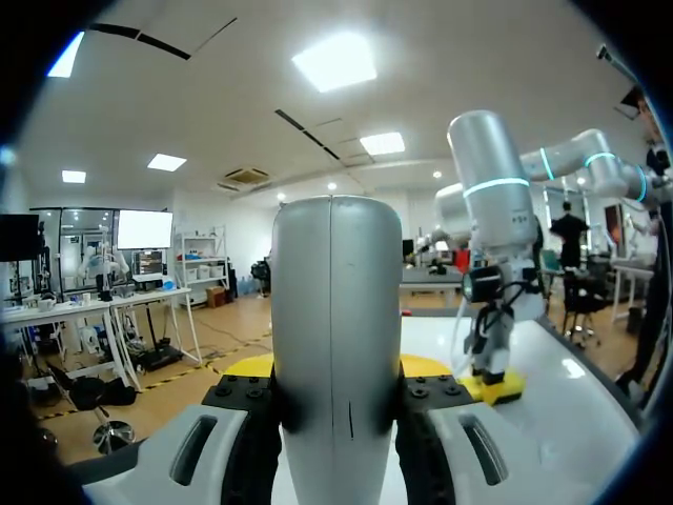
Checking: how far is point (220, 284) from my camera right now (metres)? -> It's about 4.49m away.
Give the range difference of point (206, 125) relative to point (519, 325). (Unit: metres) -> The gap is 1.52m.
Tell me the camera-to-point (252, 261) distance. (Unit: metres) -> Depth: 5.47m.
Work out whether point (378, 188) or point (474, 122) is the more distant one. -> Point (378, 188) is more distant.
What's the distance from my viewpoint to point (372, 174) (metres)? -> It's 4.21m away.
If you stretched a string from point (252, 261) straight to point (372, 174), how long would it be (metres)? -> About 3.64m.
